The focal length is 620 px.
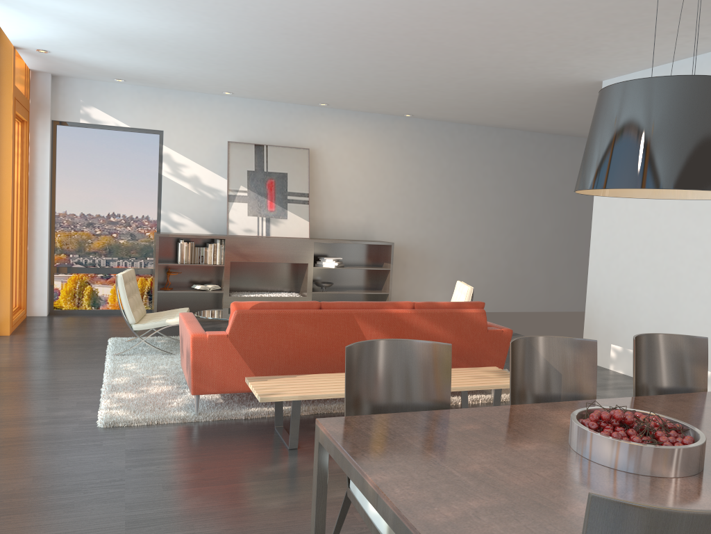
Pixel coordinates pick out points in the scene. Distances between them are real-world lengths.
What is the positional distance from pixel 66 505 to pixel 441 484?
2147 millimetres

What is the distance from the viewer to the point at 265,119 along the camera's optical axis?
9053mm

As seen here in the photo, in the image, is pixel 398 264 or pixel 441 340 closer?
pixel 441 340

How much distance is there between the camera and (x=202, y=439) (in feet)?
13.1

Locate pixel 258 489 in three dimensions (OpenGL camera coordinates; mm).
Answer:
(-519, -1222, -3300)

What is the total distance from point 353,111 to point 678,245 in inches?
207

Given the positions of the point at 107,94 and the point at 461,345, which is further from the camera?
the point at 107,94

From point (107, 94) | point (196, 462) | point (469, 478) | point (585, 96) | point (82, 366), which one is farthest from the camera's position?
point (107, 94)

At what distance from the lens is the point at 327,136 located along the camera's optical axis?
940 cm

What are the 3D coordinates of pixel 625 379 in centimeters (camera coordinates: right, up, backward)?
(273, -119, -621)

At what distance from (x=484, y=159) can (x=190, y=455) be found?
26.0ft

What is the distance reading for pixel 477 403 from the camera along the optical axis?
5.11 m

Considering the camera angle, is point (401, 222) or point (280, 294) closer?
point (280, 294)

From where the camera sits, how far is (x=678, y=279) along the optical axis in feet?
19.2

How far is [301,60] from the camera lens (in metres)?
6.61

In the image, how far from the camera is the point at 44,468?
3.43 m

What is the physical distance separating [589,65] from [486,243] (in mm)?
4623

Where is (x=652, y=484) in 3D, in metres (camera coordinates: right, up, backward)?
(0.90, -0.67, -1.87)

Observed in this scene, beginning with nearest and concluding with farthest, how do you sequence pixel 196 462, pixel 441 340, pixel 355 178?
pixel 196 462, pixel 441 340, pixel 355 178

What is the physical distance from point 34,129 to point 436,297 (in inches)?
252

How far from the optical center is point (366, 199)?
9707 mm

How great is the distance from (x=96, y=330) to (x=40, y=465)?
4.11 m

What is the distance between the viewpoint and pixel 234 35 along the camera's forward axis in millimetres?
5832
